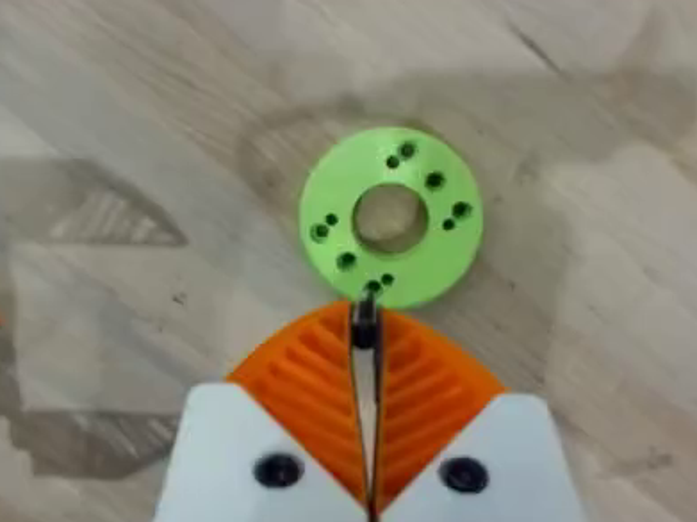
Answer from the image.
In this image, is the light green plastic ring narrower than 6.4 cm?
no
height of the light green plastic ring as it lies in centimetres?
1.9 cm
